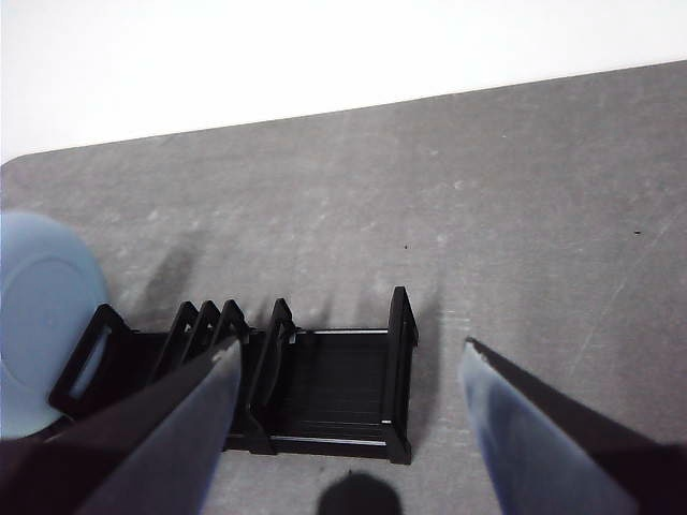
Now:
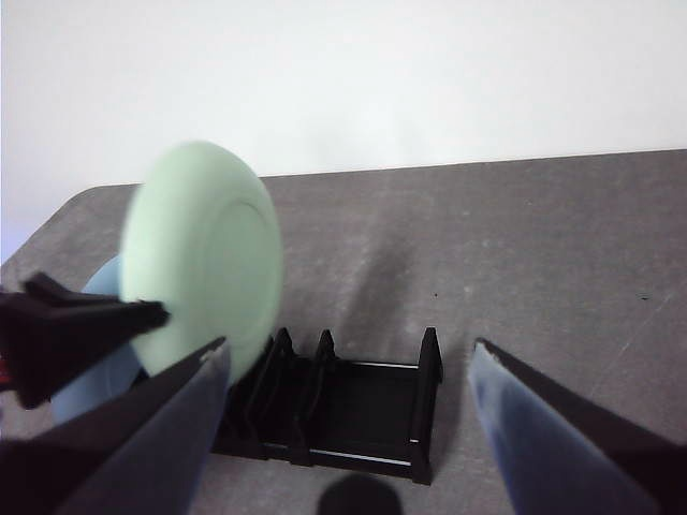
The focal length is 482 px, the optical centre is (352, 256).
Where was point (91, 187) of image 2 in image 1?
[16, 156]
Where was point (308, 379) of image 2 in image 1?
[260, 358]
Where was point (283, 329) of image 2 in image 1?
[231, 302]
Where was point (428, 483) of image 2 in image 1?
[408, 462]
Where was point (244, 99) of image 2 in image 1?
[172, 38]
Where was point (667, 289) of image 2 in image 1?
[661, 219]
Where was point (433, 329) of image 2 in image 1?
[402, 289]
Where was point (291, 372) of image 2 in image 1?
[246, 349]
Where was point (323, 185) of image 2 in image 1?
[274, 133]
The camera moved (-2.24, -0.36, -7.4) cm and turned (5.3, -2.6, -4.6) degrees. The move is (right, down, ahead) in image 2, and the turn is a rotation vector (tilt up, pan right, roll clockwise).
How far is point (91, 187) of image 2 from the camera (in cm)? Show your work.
Same point in image 1: (16, 156)
Lens distortion: small
Without the rotation = (16, 156) rotated by (-5.3, 2.6, 4.6) degrees = (60, 180)
Disparity in x = 60 - 91 = -31 px
Pixels from centre = 60 - 352 = -292 px
Depth = (focal length * move right - pixels from centre * move ahead) / disparity = (482 * (-2.24) - (-292) * (-7.4)) / (-31) = (-1079.68 - 2160.8) / (-31) = -3240.48 / (-31) = 104.5 cm
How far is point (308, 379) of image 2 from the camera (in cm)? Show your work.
Same point in image 1: (260, 358)
Lens distortion: small
Without the rotation = (260, 358) rotated by (-5.3, 2.6, 4.6) degrees = (271, 398)
Disparity in x = 271 - 308 = -37 px
Pixels from centre = 271 - 352 = -81 px
Depth = (focal length * move right - pixels from centre * move ahead) / disparity = (482 * (-2.24) - (-81) * (-7.4)) / (-37) = (-1079.68 - 599.4) / (-37) = -1679.08 / (-37) = 45.4 cm
